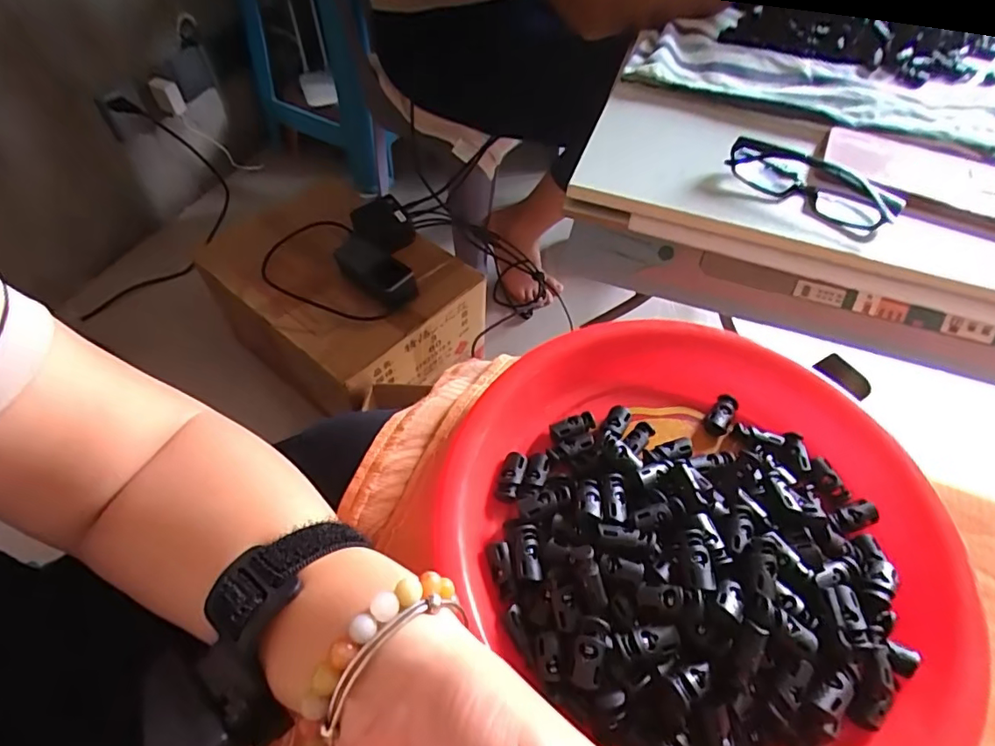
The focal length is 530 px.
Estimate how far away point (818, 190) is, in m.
0.423
